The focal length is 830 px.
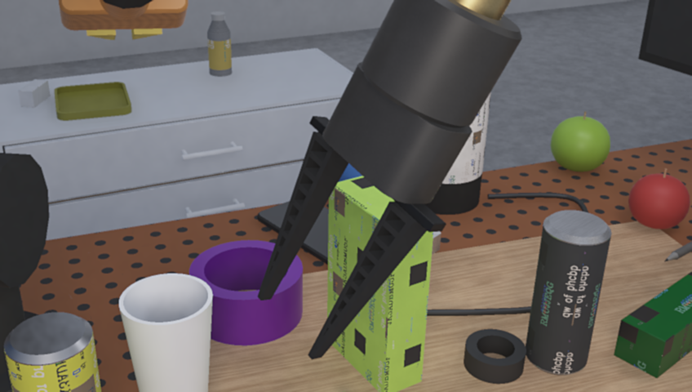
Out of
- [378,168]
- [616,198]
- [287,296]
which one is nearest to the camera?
[378,168]

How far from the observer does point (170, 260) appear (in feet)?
2.812

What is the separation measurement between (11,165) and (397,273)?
28.7cm

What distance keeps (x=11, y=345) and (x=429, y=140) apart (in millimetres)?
285

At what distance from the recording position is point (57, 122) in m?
1.584

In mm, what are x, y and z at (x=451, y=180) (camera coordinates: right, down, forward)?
(119, -18, 940)

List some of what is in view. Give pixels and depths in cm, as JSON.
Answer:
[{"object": "box", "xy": [396, 305], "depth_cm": 63.8}]

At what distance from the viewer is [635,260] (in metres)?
0.875

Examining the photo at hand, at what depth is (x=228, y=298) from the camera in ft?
2.331

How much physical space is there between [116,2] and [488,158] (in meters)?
2.416

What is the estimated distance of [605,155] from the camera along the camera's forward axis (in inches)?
41.20

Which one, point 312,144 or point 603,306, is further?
point 603,306

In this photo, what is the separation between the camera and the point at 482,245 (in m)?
0.900

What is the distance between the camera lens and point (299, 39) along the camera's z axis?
14.418 ft

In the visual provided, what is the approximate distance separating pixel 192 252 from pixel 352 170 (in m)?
0.202

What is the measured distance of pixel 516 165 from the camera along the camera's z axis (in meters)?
3.022

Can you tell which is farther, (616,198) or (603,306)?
(616,198)

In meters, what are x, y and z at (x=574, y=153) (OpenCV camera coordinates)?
(0.285, -0.052, 1.039)
